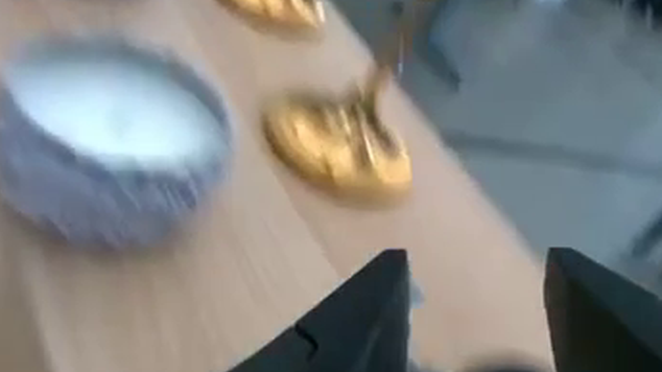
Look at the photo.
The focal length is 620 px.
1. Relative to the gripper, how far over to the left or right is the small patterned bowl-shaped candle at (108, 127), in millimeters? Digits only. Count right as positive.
-92
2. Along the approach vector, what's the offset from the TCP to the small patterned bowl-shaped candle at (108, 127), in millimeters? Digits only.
60
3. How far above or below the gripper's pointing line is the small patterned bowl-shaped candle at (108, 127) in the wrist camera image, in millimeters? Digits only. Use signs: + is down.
-8
